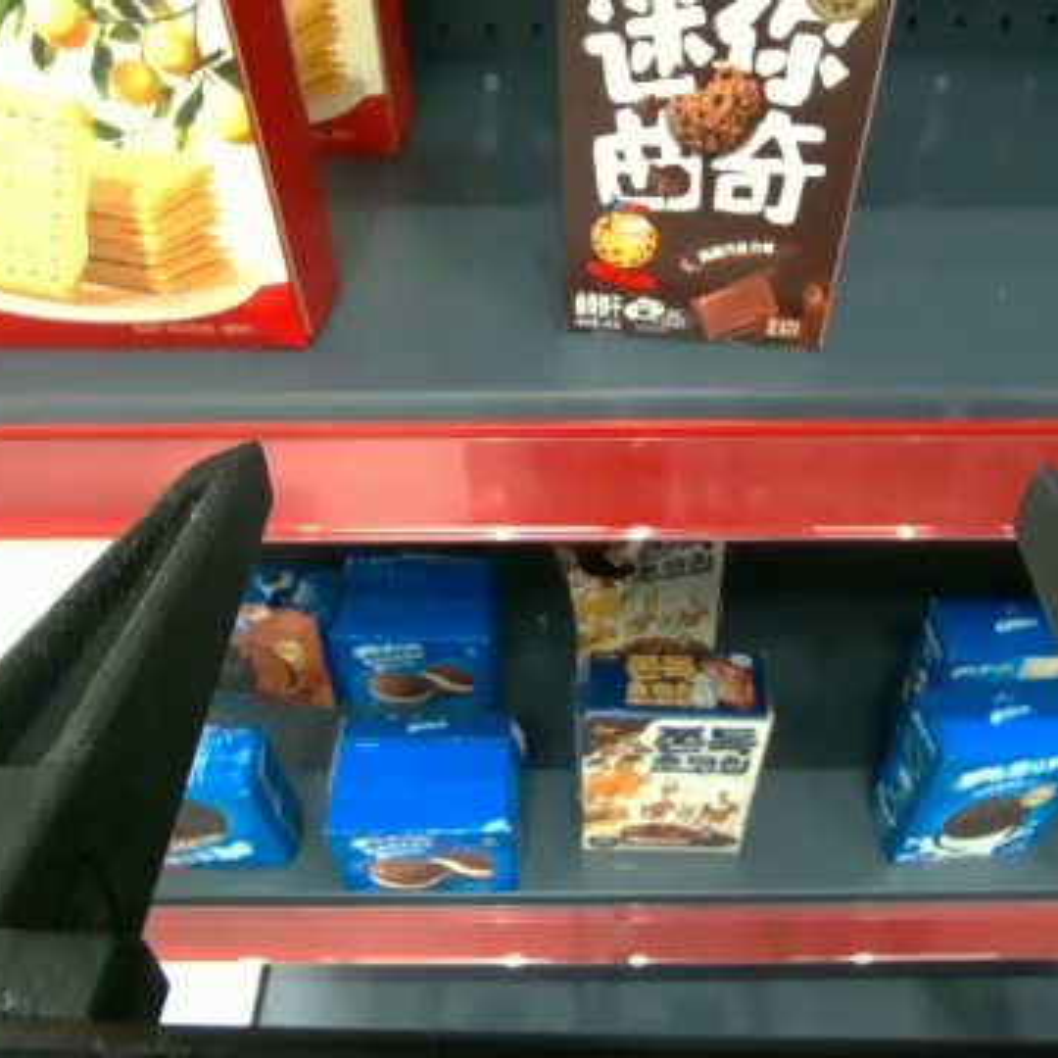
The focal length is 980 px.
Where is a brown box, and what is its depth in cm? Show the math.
Location: (715, 86)
Opposite edges: (562, 174), (856, 174)
Apparent size = 856 - 562 = 294 px
True size ≈ 8.3 cm
Distance = focal length * true size / apparent size = 980 * 8.3 / 294 = 27.7 cm
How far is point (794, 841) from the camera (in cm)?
61.3
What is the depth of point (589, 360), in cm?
31.4
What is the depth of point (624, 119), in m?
0.27
